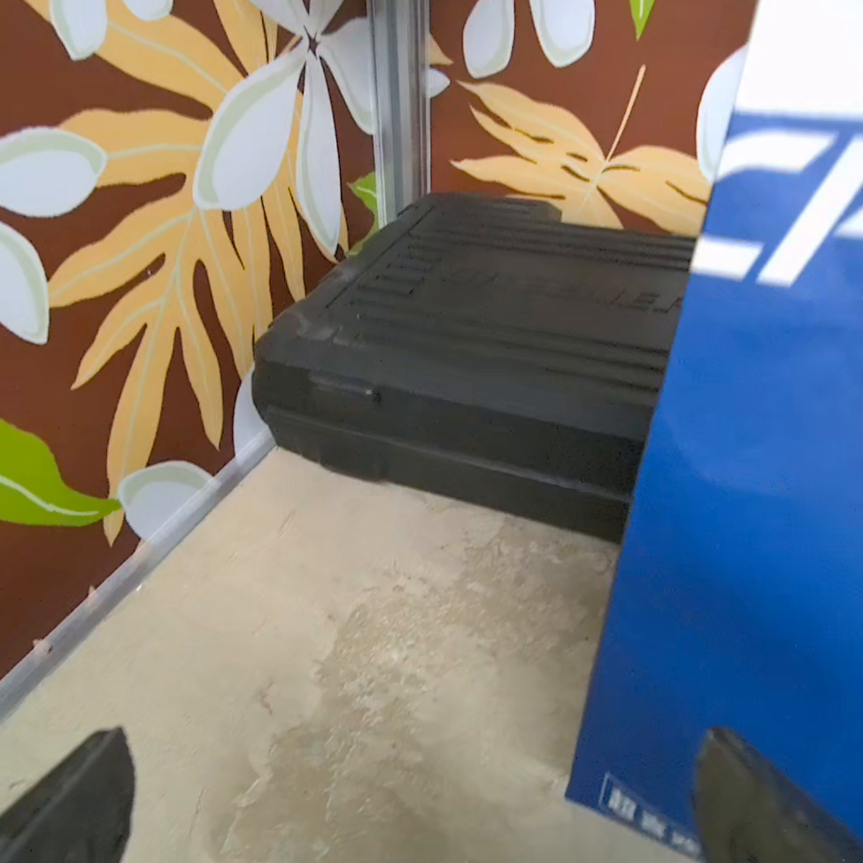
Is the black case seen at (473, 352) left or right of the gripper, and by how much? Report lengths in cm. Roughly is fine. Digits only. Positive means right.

+3

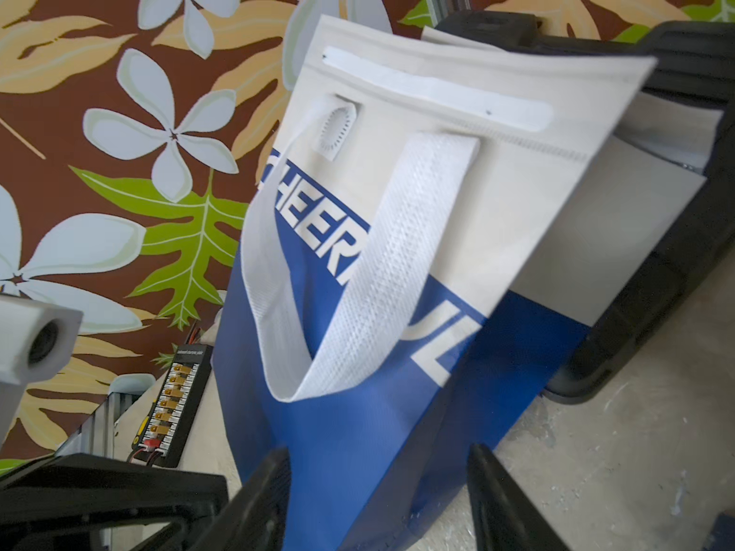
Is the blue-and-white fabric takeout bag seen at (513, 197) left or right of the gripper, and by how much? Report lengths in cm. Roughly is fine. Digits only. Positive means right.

+4

